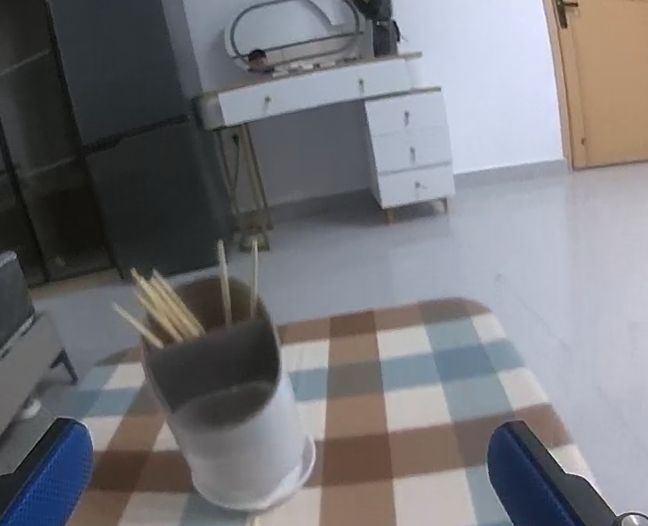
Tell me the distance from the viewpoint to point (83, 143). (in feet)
Approximately 5.7ft

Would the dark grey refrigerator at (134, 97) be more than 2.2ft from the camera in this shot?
Yes

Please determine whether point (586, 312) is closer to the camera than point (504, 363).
No

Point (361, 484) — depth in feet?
Approximately 1.2ft

